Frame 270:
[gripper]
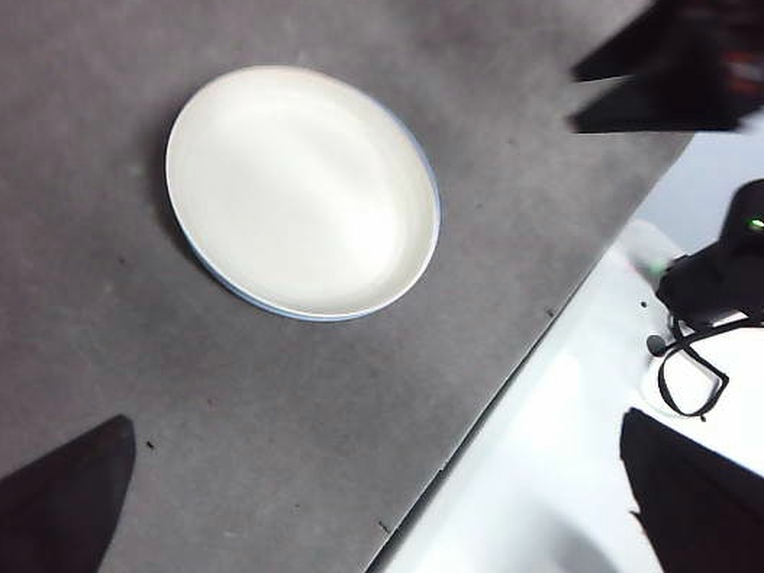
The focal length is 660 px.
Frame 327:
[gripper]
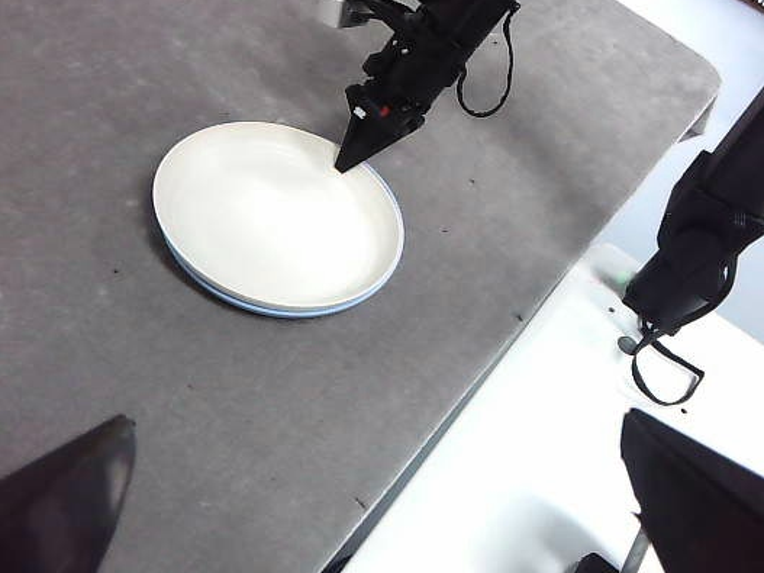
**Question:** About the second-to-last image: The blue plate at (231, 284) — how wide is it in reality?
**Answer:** Close to 207 mm.

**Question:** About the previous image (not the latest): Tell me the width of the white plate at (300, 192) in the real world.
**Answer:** It's about 206 mm across.

